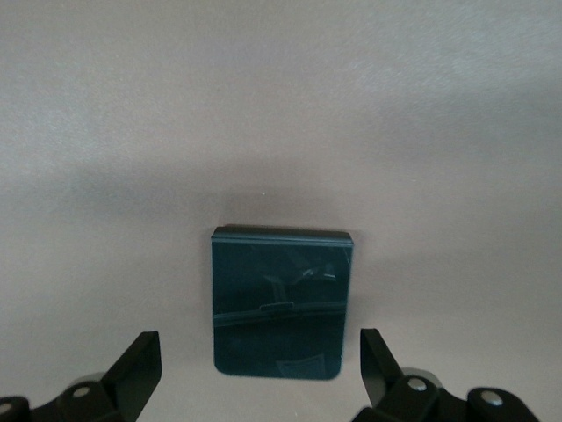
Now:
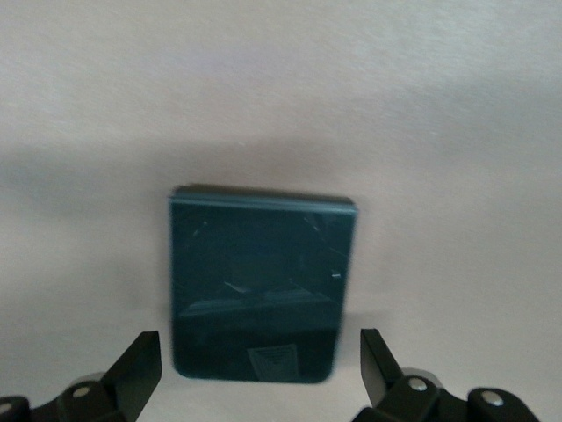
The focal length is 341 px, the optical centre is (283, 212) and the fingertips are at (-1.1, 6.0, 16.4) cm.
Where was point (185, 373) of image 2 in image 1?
[223, 370]
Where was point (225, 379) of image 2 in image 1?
[255, 376]
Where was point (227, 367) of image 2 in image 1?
[257, 366]
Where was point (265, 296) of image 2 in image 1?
[285, 310]
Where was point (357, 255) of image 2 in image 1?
[356, 266]
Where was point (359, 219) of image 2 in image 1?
[356, 249]
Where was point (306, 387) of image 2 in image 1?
[321, 382]
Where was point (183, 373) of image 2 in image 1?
[221, 370]
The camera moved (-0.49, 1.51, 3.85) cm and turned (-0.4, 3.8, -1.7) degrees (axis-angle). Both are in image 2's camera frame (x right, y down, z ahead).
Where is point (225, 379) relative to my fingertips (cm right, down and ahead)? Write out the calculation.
Same point in image 1: (255, 376)
Lens distortion: small
Corrected for the turn = (255, 376) rotated by (0.4, -3.8, 1.7) degrees = (227, 373)
Parallax in y = 373 - 379 = -6 px, too small to triangulate
Depth ≈ 14.7 cm
Right of the camera = (x - centre x) · depth / focal length = (225 - 283) · 14.7 / 341 = -2.5 cm
Down from the camera = (y - centre y) · depth / focal length = (379 - 212) · 14.7 / 341 = 7.2 cm
Offset = (right, down, depth) - fingertips = (-2.5, 7.2, 14.7) - (-1.1, 6.0, 16.4) = (-1.4, 1.2, -1.7) cm
Between the fingers? maybe
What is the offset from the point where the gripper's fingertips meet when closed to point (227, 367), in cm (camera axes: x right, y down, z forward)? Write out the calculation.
Same point in image 1: (257, 366)
Lens distortion: small
Corrected for the turn = (257, 366) rotated by (0.4, -3.8, 1.7) degrees = (230, 363)
Parallax in y = 363 - 367 = -4 px, too small to triangulate
Depth ≈ 14.5 cm
Right of the camera = (x - centre x) · depth / focal length = (227 - 283) · 14.5 / 341 = -2.4 cm
Down from the camera = (y - centre y) · depth / focal length = (367 - 212) · 14.5 / 341 = 6.6 cm
Offset = (right, down, depth) - fingertips = (-2.4, 6.6, 14.5) - (-1.1, 6.0, 16.4) = (-1.3, 0.6, -1.9) cm
Between the fingers? yes
